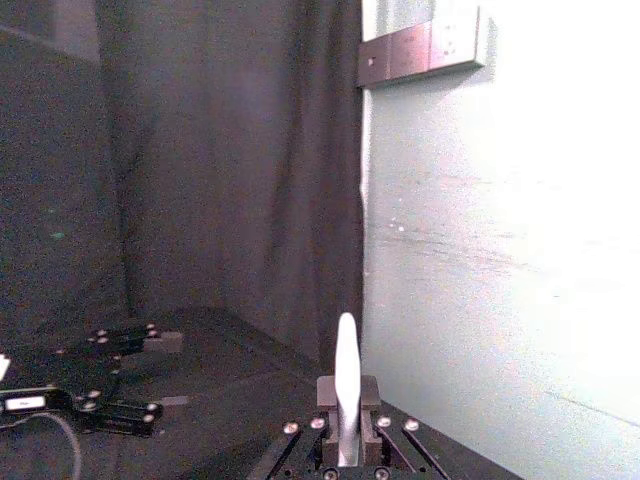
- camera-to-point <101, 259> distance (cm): 65.5
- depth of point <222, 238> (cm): 76.0
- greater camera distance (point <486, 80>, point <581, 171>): point <486, 80>
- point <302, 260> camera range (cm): 82.1
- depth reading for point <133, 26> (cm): 63.3
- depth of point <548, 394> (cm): 63.3
